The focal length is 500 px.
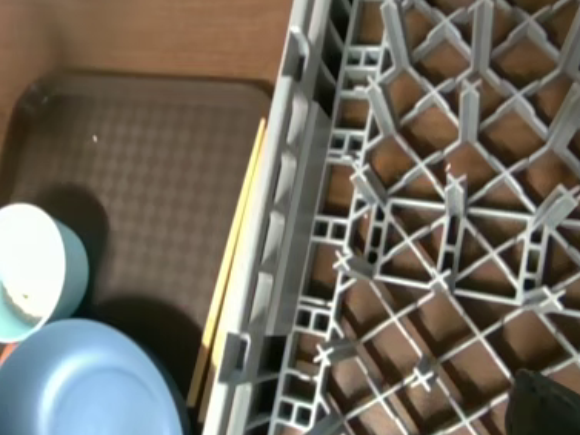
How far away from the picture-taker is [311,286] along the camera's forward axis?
37.2cm

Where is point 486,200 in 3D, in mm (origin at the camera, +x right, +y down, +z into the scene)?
(131, -11, 344)

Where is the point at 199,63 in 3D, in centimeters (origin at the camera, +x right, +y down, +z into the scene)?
(-8.3, -13.9, 45.1)

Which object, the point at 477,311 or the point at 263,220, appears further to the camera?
the point at 477,311

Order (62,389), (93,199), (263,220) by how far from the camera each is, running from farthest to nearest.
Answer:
(93,199)
(62,389)
(263,220)

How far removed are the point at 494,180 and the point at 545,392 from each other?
27.4 cm

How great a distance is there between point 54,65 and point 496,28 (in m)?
0.417

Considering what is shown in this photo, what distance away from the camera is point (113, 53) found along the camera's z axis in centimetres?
48.6

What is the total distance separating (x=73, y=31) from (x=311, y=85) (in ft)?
1.022

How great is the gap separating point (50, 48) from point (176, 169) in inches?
8.77

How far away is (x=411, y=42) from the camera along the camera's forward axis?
1.266 ft

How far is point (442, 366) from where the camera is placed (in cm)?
33.8

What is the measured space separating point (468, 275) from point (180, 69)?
0.303m

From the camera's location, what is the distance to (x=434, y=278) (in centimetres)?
33.9

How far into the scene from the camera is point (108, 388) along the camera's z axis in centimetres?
40.9

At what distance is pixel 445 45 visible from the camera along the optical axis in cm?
38.0

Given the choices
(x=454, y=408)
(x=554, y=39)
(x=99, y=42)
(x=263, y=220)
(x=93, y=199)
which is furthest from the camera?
(x=99, y=42)

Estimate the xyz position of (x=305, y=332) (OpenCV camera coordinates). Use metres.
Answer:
(0.011, 0.085, 0.366)

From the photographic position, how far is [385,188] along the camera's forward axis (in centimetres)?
37.0

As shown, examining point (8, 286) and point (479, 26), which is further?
point (8, 286)

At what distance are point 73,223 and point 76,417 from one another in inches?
6.89

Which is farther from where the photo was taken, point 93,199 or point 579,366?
point 93,199

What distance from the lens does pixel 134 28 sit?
48.4 cm
